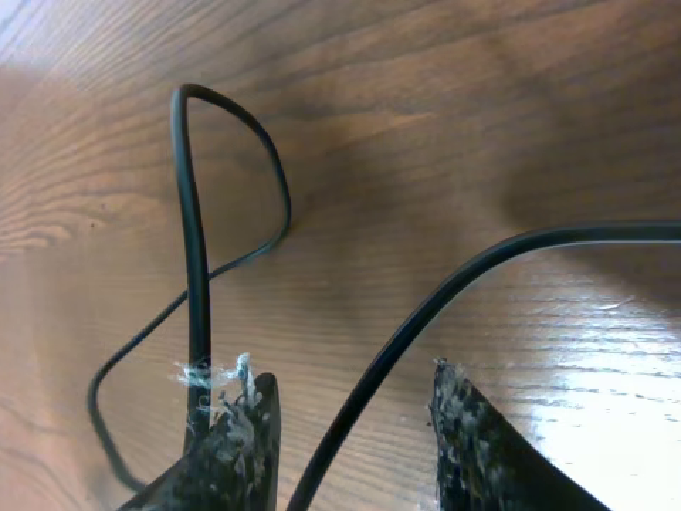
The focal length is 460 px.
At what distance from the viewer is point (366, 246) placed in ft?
0.568

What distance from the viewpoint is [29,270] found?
1.548ft

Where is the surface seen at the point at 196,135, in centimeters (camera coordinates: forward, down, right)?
(24.3, -6.3, -7.6)

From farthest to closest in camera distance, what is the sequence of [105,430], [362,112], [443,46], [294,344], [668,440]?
[105,430], [294,344], [362,112], [443,46], [668,440]

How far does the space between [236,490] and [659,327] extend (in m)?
0.107

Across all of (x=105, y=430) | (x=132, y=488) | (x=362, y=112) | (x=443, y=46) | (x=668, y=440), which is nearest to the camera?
(x=668, y=440)

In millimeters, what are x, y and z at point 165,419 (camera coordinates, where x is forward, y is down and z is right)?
(296, 105, -112)

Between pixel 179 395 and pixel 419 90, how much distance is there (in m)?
0.226

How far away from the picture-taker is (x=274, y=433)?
0.301 feet

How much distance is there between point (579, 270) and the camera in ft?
0.409

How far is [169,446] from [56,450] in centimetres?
25.7

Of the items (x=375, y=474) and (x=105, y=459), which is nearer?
(x=375, y=474)

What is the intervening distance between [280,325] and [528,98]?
13.8 cm

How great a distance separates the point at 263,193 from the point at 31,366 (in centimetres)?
43.7

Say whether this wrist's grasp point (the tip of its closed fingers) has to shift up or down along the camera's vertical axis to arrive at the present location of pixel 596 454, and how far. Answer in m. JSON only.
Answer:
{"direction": "down", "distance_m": 0.021}

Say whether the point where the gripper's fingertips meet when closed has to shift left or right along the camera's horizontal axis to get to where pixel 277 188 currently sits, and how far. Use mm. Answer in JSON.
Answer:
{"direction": "left", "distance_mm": 28}

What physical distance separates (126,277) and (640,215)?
0.982 ft

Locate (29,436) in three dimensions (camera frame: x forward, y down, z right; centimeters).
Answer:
(53.1, 20.9, -35.9)

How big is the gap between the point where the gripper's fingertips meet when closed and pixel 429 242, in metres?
0.078

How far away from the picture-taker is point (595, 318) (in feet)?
0.405

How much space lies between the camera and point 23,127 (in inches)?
17.50

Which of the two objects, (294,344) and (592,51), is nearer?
(592,51)

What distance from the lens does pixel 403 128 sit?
0.519ft

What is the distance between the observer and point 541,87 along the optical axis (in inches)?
5.01

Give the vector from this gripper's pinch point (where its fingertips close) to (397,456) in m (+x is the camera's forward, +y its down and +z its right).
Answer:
(0.077, 0.041, 0.021)

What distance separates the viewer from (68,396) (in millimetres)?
423

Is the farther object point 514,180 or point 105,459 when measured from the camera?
point 105,459
